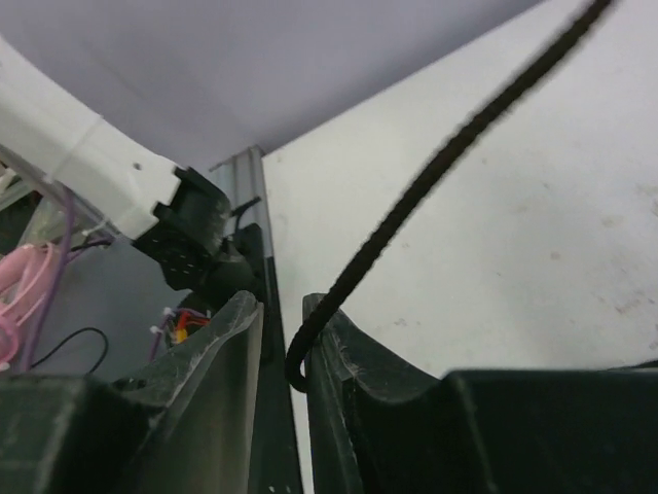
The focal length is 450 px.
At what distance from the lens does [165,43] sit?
56.6 cm

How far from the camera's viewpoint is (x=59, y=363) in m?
0.560

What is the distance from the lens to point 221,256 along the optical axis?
0.423m

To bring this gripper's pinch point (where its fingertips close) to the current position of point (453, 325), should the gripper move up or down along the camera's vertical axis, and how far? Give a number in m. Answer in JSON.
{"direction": "down", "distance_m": 0.044}

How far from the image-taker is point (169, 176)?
1.234ft

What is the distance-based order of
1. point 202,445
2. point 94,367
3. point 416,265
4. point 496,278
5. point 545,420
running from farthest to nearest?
1. point 94,367
2. point 416,265
3. point 496,278
4. point 202,445
5. point 545,420

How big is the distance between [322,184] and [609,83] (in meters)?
0.309

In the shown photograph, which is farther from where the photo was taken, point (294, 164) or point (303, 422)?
point (294, 164)

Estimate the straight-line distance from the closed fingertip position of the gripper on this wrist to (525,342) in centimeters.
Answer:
24.3

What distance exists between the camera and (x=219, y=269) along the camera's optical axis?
1.394 ft

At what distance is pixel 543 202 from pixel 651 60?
192mm

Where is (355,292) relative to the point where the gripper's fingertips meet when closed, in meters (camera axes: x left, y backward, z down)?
(-0.040, -0.276, 0.025)

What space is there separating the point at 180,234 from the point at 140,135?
0.354m

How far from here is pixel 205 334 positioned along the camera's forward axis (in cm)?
10.1

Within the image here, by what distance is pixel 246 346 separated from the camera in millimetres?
111

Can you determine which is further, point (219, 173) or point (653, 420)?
point (219, 173)

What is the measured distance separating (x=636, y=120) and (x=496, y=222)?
15.0cm

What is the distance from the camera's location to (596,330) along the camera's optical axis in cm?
31.4

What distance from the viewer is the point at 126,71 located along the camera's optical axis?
58.1 cm

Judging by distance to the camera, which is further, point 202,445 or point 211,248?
point 211,248

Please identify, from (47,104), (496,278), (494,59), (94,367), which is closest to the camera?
(47,104)

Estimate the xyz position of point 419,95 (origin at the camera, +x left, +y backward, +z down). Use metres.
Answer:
(-0.116, -0.585, -0.196)

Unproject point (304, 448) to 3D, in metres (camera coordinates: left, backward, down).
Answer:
(0.019, -0.346, 0.156)

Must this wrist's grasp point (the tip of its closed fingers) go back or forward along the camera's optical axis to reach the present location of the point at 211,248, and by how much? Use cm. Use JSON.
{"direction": "forward", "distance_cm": 24.2}

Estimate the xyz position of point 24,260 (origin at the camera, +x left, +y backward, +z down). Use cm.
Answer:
(48.7, -66.8, 2.2)

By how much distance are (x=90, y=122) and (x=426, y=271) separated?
308mm

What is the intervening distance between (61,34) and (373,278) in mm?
498
